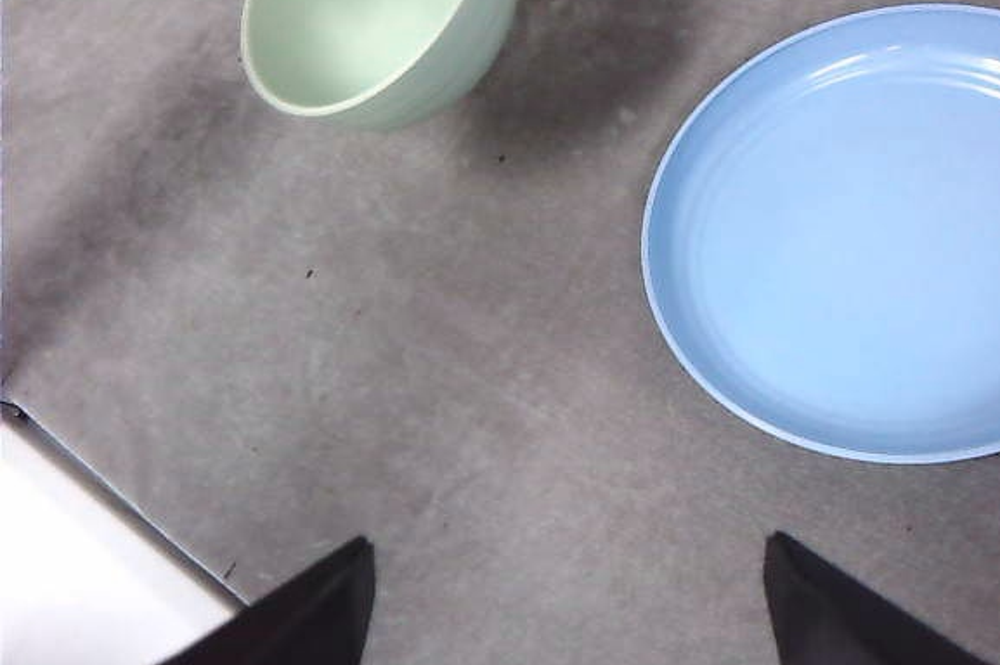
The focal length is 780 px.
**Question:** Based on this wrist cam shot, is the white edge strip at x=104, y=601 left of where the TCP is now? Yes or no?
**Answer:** Yes

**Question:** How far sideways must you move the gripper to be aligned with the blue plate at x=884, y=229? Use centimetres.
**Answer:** 13.1cm to the right

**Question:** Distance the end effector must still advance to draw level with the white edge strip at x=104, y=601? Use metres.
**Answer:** About 0.221m

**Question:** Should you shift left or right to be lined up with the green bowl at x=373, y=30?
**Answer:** Left

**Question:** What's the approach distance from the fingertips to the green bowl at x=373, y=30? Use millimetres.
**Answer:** About 330mm

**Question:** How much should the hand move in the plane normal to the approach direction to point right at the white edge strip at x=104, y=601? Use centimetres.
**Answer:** 23.3cm to the left, 17.7cm down

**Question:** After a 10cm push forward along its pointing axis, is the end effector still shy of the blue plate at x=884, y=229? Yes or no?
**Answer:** Yes

